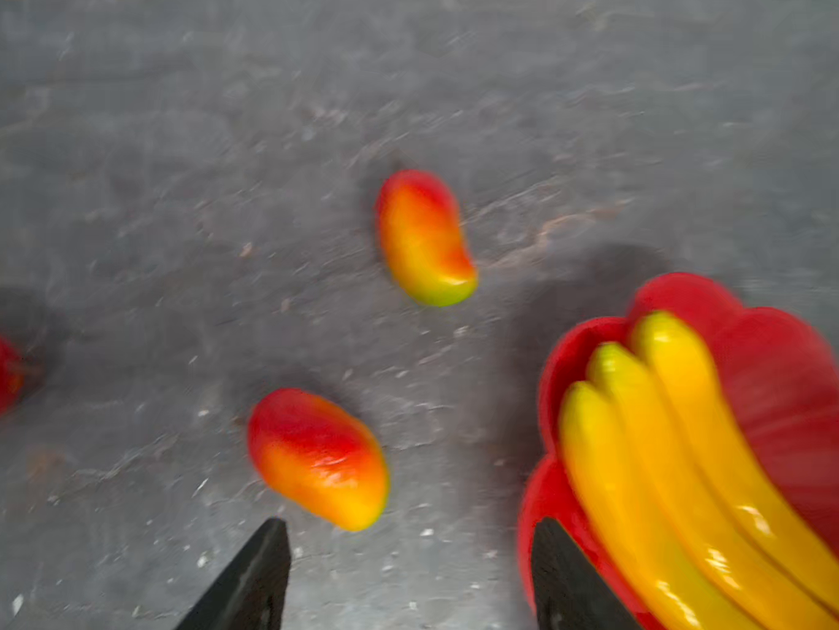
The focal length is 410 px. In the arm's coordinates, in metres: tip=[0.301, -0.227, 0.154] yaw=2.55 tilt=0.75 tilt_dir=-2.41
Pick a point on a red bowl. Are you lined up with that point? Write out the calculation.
Red bowl: pixel (822, 452)
Where the gripper would land if it went straight down: (348, 486)
Offset right in the image ≈ 0.308 m
Offset up in the image ≈ 0.007 m
Image right, in the arm's axes = (cos(yaw), sin(yaw)) = (cos(2.55), sin(2.55)) = (-0.830, 0.558)
Image up, in the arm's axes = (-sin(yaw), cos(yaw)) = (-0.558, -0.830)
Move = offset right × image right + offset up × image up = 0.308 × (-0.830, 0.558) + 0.007 × (-0.558, -0.830) = (-0.260, 0.166) m
Goal = tip + move = (0.301, -0.227) + (-0.260, 0.166) = (0.041, -0.061) m
Distance to move = √((-0.260)² + 0.166²) = 0.308 m
Lined up (within 0.02 m)? 0.308 ≥ 0.02, so no
